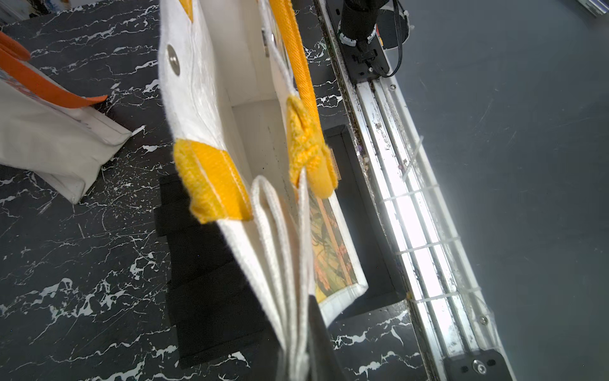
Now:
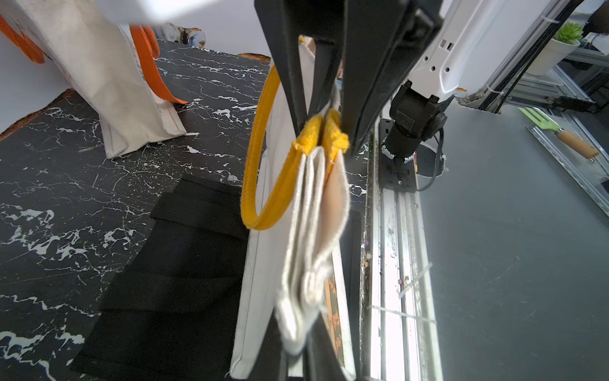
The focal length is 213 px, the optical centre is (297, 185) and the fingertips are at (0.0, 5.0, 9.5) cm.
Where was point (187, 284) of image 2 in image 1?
[228, 268]
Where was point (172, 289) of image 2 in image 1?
[217, 280]
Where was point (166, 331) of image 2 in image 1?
[233, 308]
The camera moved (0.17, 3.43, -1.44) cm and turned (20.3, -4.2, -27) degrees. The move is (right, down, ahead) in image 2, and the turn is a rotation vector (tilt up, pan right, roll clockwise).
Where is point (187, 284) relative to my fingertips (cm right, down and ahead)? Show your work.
In image 1: (228, 268)
Lens distortion: small
Corrected for the turn = (228, 268) rotated by (-20.3, 4.2, 27) degrees = (179, 317)
Disparity in y = 317 - 284 = 33 px
Pixels from centre = 317 - 185 = 132 px
Depth = (focal length · move down - pixels from centre · move ahead) / disparity = (213 · 3.43 - 132 · (-1.44)) / 33 = (730.59 - (-190.08)) / 33 = 920.67 / 33 = 27.9 cm
Right of the camera ≈ -14.4 cm
Down from the camera ≈ 12.1 cm
From the fingertips = (right, down, depth) - fingertips = (-14.4, 12.1, 27.9) - (0.0, 5.0, 9.5) = (-14.4, 7.1, 18.4) cm
Is that point where the fingertips would close? no
